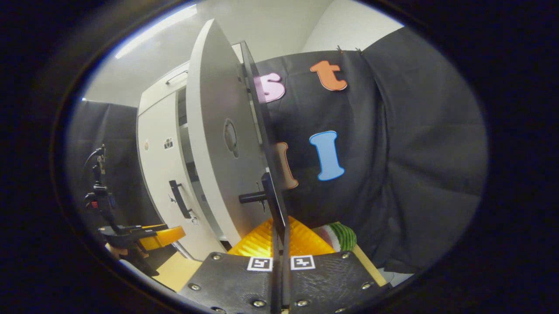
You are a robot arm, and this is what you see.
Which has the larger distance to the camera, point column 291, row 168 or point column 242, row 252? point column 291, row 168
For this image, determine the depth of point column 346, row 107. 615 millimeters
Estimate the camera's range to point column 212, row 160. 94 millimeters
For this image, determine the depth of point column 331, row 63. 598 millimeters
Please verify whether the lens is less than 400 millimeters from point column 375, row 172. no
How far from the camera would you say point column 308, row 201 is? 669 millimeters
